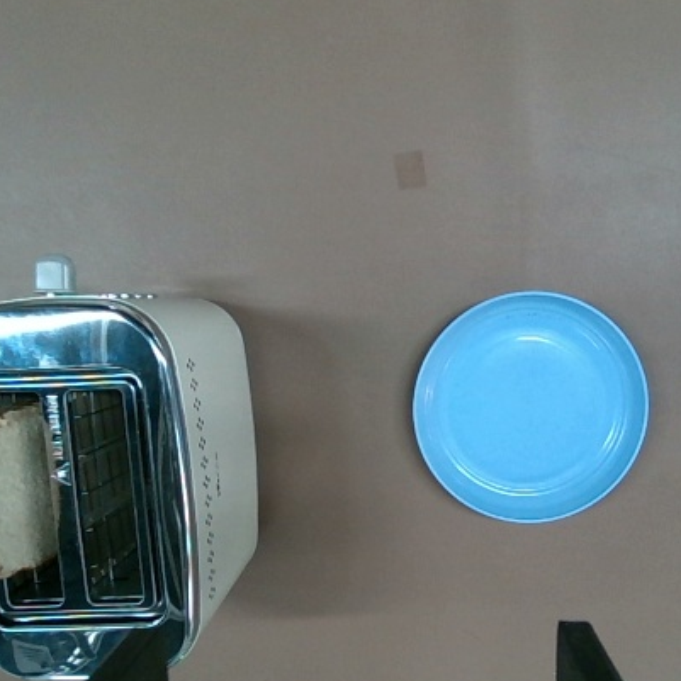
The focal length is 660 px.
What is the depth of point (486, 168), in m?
0.555
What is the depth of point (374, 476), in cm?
59.2
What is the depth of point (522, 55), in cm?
54.2
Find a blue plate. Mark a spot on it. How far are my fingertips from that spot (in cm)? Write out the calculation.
Where the fingertips would meet: pixel (366, 636), depth ~ 16.4 cm
Blue plate: pixel (530, 405), depth ~ 57.3 cm
Forward = object depth - fingertip depth = 57.3 - 16.4 = 40.9 cm
Right of the fingertips ~ 11.7 cm
Down from the fingertips ~ -4.7 cm
Total distance = sqrt(forward**2 + right**2 + down**2) = sqrt(40.9**2 + 11.7**2 + (-4.7)**2) = 42.8 cm
